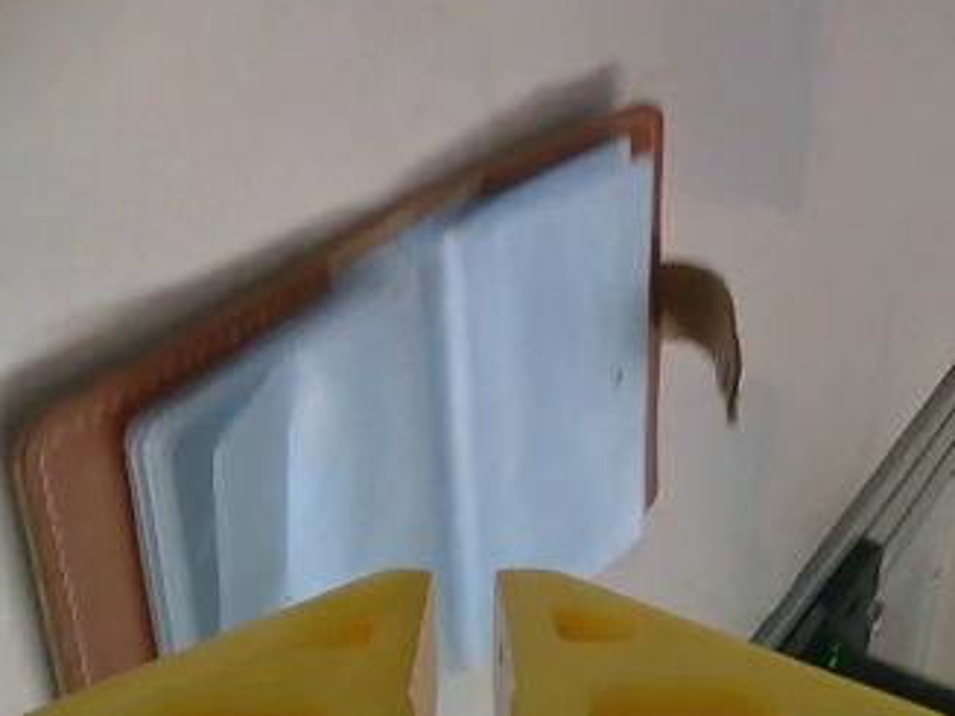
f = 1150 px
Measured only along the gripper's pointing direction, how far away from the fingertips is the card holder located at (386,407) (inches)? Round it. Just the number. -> 4
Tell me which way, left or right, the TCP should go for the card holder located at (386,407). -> left
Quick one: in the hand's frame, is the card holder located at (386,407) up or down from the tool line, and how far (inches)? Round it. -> down 2
